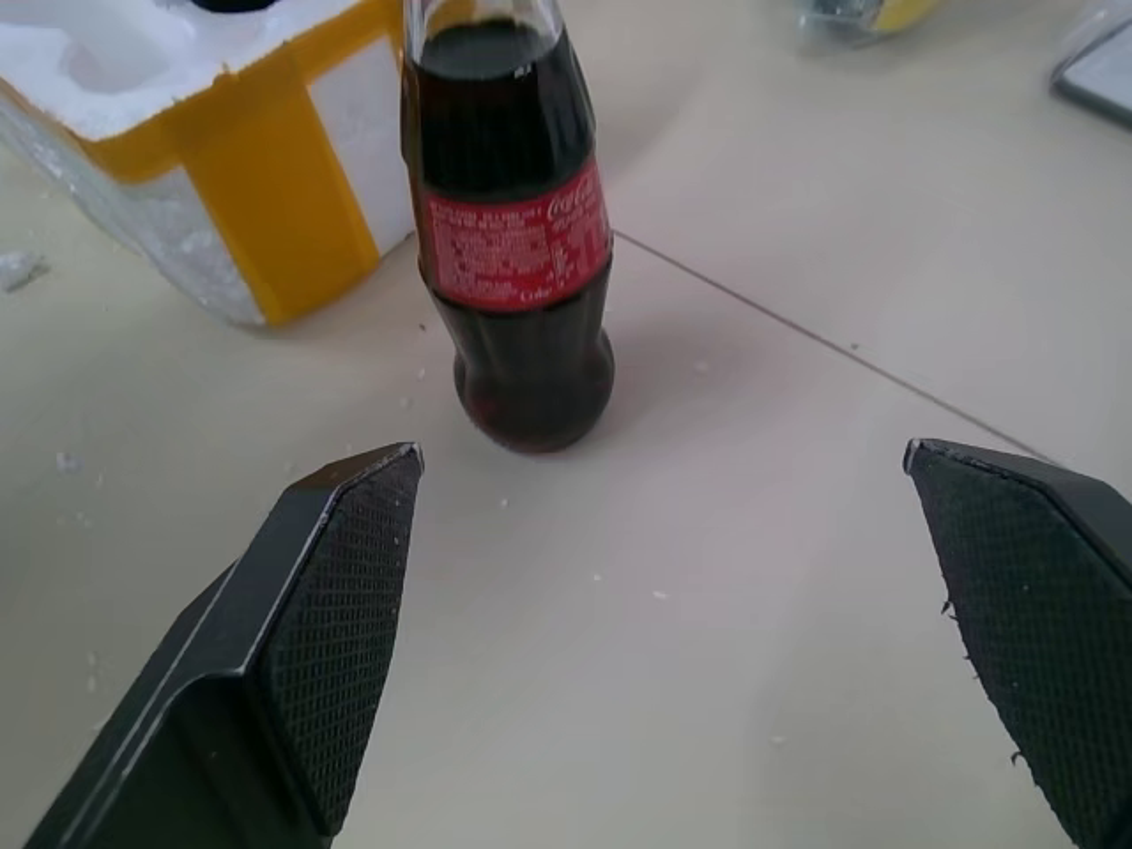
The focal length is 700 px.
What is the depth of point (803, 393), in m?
0.269
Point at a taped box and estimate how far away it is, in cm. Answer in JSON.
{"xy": [225, 142], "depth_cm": 22.0}
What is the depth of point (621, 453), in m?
0.257
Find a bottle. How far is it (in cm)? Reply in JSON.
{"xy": [497, 114], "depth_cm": 15.7}
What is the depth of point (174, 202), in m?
0.221
